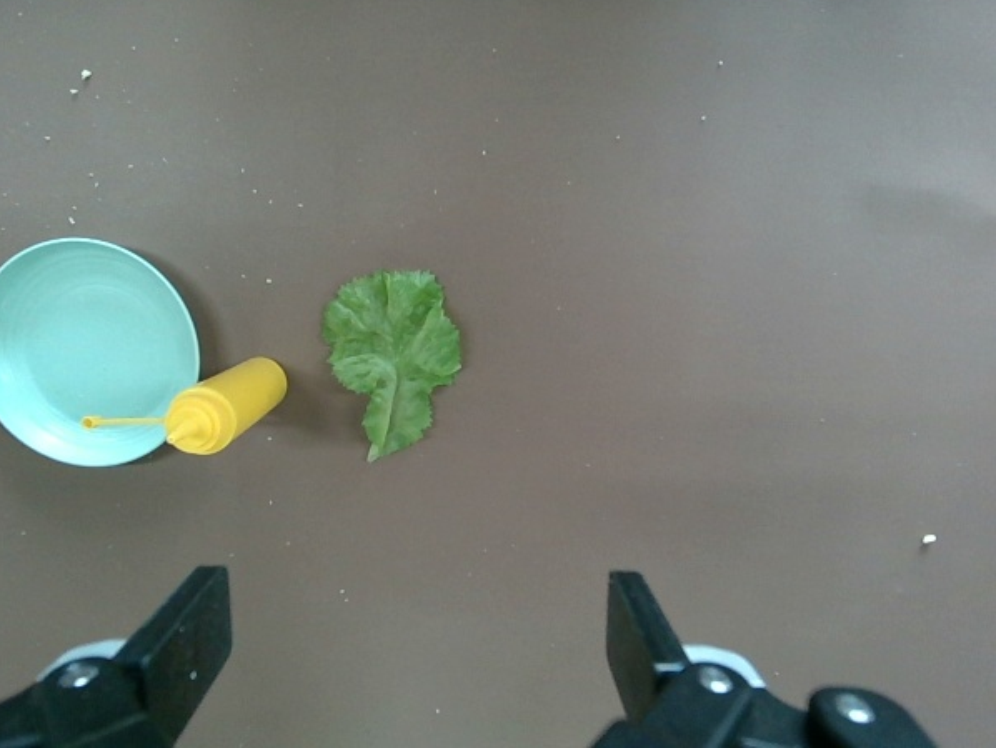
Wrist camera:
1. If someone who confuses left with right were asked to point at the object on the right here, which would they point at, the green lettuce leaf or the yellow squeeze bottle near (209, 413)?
the yellow squeeze bottle
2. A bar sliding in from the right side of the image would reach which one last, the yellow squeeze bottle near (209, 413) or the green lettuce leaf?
the yellow squeeze bottle
